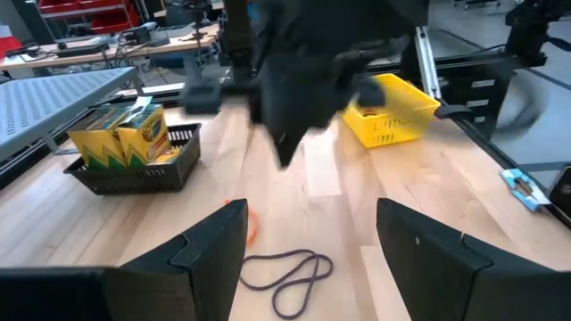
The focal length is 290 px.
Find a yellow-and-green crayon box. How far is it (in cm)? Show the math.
Pixel: (141, 130)
Edges: (135, 107), (152, 162)
Size in pixels = sqrt((152 - 135)^2 + (162 - 107)^2) = 58 px
True size: about 7.4 cm
Depth = focal length * true size / size in pixels = 290 * 7.4 / 58 = 37.0 cm
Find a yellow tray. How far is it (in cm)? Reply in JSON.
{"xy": [381, 128], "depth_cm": 40.3}
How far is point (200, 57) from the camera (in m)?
2.131
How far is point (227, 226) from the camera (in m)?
0.082
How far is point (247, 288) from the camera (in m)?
0.257
